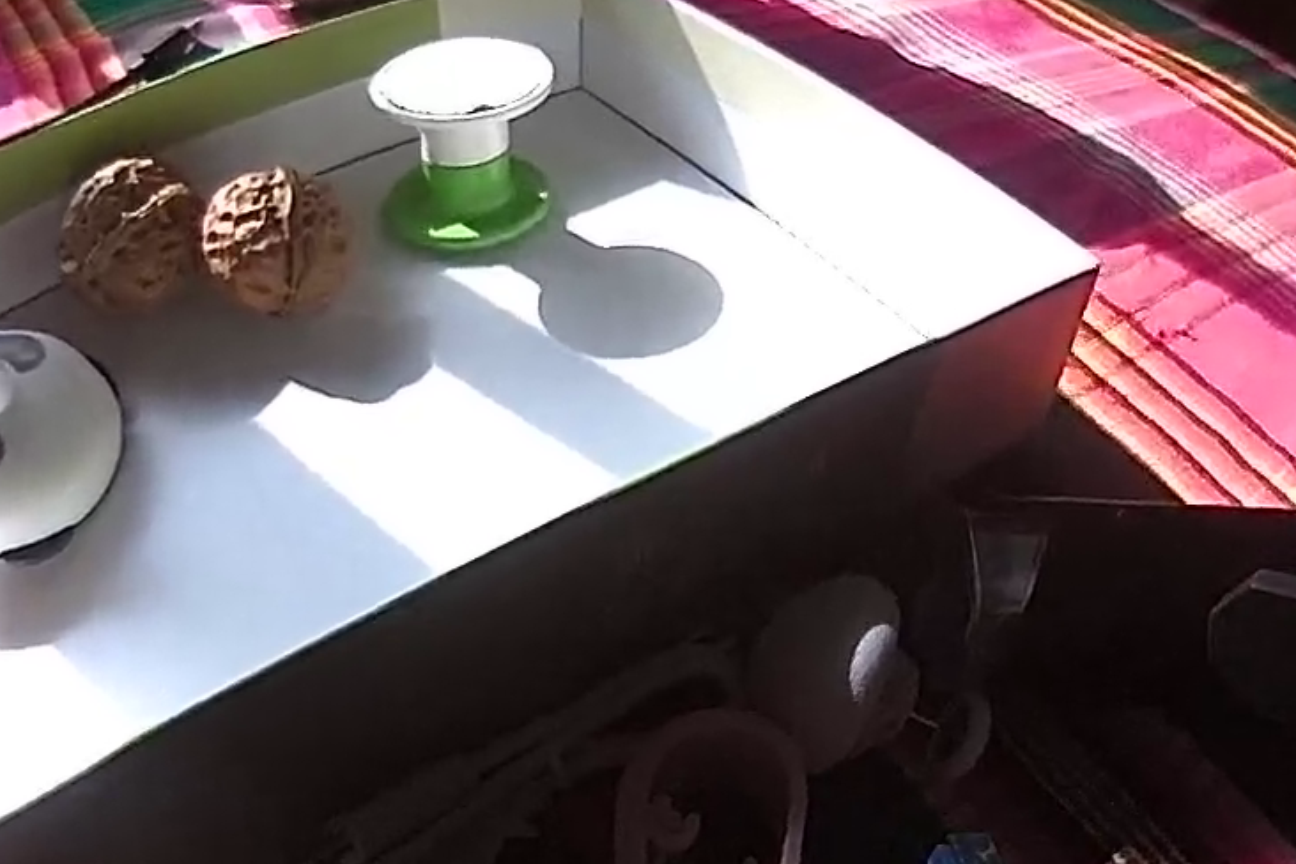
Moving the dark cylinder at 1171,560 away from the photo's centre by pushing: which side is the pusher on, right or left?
Left.
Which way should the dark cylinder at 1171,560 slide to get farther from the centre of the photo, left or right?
Right.
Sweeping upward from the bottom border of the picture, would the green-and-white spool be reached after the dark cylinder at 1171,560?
Yes.
